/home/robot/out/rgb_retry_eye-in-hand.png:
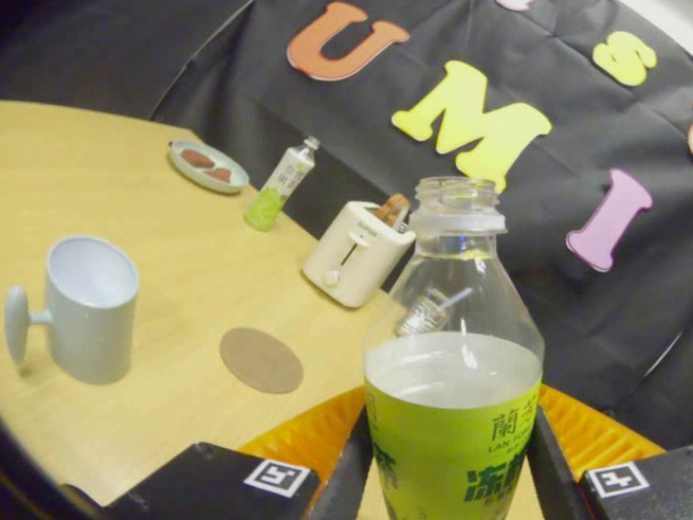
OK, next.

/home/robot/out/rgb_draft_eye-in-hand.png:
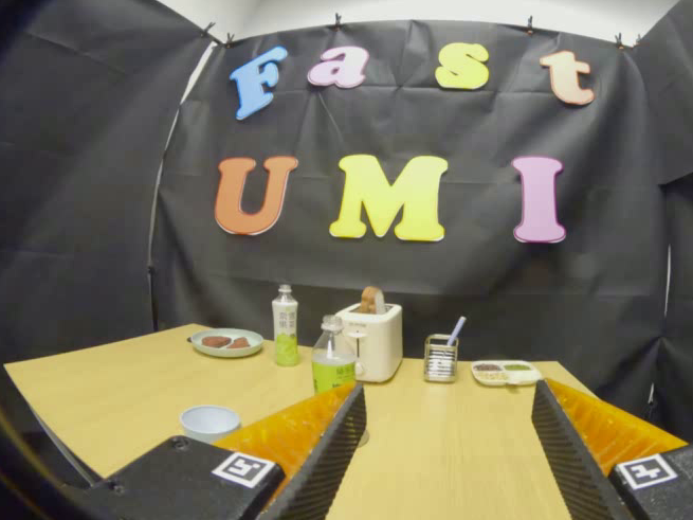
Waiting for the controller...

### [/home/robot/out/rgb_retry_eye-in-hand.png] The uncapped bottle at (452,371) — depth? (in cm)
8.6

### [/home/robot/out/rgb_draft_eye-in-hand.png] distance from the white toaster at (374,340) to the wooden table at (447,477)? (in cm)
38.1

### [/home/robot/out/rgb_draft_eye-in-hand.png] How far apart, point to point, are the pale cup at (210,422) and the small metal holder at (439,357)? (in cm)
53.8

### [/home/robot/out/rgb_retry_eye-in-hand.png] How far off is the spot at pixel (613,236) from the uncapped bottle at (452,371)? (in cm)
88.2

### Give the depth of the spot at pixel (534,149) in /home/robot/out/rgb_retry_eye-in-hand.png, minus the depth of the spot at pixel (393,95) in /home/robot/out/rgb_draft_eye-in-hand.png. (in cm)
-31.0

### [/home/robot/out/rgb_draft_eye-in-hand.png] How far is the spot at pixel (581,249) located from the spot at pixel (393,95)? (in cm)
84.5

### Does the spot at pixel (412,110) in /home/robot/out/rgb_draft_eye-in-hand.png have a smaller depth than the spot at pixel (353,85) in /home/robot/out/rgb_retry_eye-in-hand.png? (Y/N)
N

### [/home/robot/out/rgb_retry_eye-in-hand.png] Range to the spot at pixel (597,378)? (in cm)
70.8

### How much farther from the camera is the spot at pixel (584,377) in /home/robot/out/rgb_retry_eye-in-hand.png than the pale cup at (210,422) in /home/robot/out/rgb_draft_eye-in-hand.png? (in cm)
36.3

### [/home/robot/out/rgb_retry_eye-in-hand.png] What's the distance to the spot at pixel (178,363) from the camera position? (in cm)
29.4

